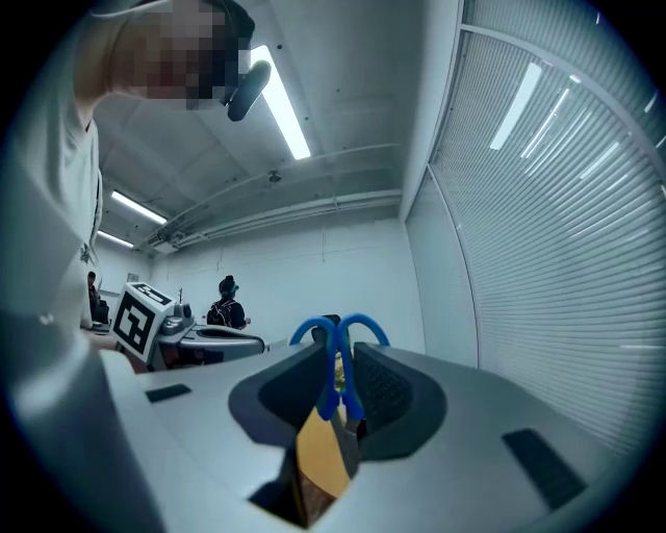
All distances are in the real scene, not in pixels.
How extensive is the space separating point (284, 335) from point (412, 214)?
2.657m

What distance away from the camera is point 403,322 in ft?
6.689

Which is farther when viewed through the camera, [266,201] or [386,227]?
[266,201]

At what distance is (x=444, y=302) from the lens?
4.171 ft

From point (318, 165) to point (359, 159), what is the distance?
704 millimetres

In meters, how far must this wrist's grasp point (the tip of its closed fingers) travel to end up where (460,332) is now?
1.410

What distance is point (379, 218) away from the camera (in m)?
2.665

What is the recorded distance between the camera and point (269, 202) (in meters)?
3.004

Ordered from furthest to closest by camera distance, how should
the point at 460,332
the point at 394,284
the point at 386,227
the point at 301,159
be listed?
the point at 386,227 > the point at 394,284 > the point at 301,159 > the point at 460,332

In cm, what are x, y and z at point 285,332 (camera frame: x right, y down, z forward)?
(-82.8, 112.1, 242.0)

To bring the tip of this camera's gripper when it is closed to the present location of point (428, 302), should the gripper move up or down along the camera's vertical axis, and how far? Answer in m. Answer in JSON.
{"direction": "down", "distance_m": 0.392}

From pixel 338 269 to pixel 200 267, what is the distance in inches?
147.43

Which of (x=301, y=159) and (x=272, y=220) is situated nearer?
(x=301, y=159)

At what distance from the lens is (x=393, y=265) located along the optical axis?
2.326m

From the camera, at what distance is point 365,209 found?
2.794 metres

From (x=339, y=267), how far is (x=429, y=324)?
5.048 feet

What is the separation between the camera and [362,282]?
238.1cm

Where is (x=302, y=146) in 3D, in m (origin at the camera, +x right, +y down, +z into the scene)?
(-0.372, -1.325, 1.491)

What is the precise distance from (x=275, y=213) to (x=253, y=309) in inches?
70.28

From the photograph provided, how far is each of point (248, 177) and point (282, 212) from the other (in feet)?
4.263

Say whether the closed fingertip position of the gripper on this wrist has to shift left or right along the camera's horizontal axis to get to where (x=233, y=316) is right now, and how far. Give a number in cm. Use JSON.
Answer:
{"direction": "left", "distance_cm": 113.9}

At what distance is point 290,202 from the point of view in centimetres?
288.8

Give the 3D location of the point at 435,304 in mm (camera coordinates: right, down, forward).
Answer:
(1065, 423, 1490)

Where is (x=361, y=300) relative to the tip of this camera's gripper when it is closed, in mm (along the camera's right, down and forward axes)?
(394, 477, 2192)

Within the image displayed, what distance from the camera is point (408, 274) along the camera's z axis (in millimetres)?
2220

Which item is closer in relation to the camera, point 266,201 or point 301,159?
point 301,159

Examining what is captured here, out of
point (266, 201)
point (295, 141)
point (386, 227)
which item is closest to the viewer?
point (295, 141)
